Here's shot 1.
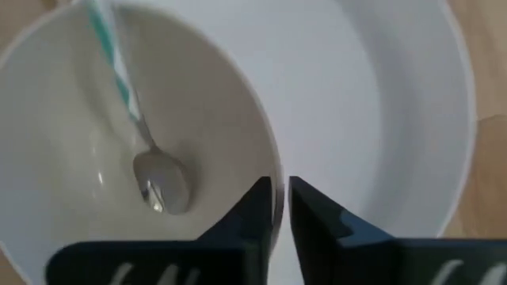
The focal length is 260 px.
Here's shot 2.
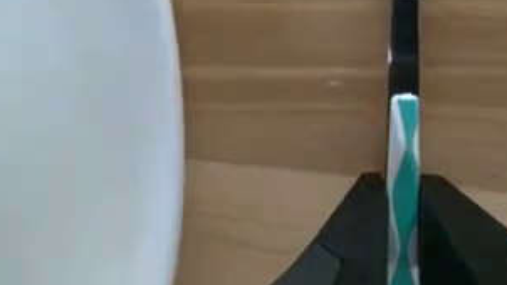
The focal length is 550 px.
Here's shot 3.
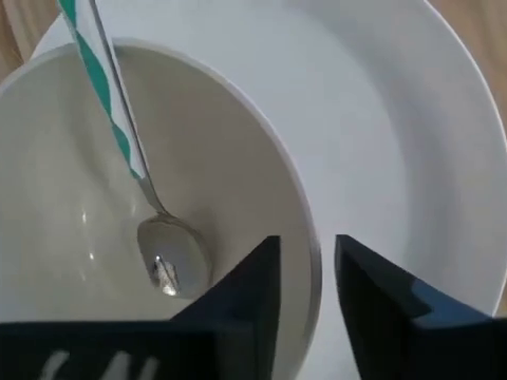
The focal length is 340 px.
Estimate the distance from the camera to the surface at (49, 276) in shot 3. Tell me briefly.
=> Maybe 0.169 meters.
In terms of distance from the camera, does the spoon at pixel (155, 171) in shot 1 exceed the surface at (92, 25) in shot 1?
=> Yes.
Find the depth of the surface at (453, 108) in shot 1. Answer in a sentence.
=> It's 0.142 meters away.
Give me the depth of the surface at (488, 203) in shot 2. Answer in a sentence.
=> The depth is 0.106 meters.
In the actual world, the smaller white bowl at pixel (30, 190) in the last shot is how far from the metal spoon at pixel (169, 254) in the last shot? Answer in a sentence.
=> My estimate is 0.067 meters.
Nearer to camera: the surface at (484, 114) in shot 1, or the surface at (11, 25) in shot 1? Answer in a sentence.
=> The nearer one is the surface at (484, 114) in shot 1.
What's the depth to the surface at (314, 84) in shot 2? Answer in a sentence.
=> Its depth is about 0.109 meters.
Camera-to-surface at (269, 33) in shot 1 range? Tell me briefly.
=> Roughly 0.171 meters.
